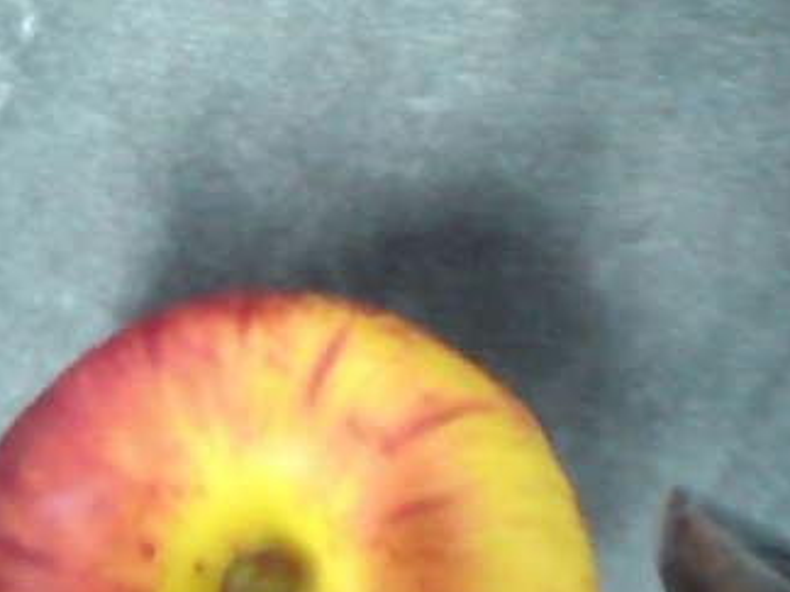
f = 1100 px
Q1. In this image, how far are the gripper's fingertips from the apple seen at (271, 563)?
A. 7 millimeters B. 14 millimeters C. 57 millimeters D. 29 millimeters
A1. D

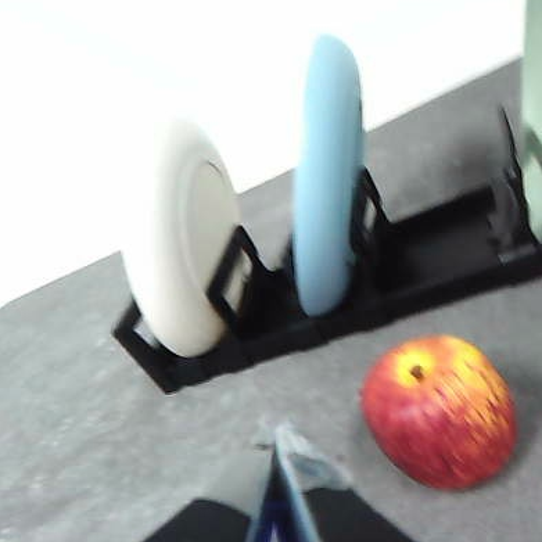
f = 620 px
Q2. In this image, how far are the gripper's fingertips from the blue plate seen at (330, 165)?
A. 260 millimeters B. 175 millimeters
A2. A

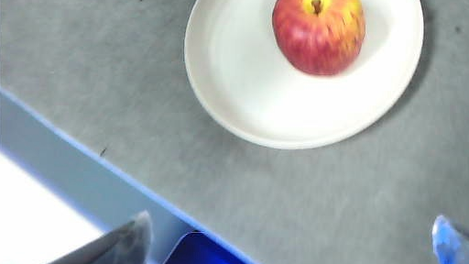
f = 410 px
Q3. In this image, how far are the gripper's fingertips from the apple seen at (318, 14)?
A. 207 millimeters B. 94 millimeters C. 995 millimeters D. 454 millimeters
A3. A

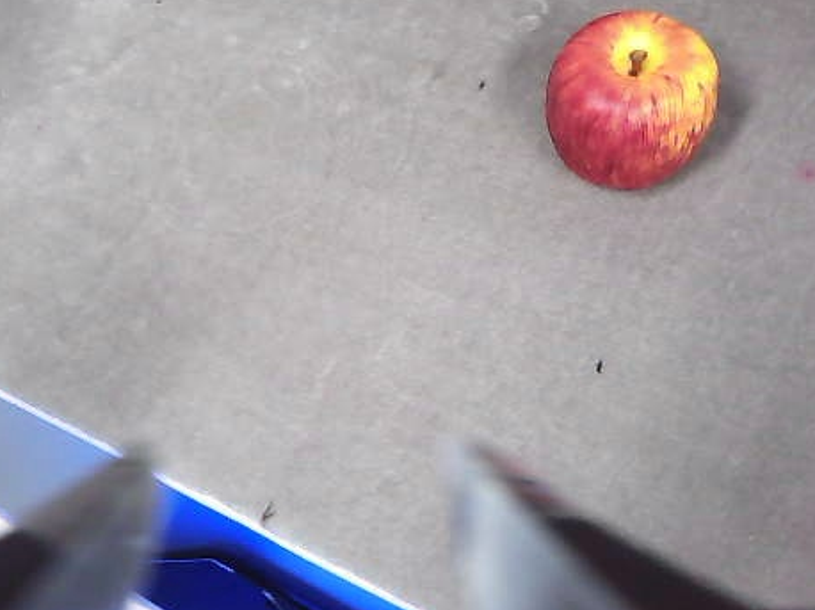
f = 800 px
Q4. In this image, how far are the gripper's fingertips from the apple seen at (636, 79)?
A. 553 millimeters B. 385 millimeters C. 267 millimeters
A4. C

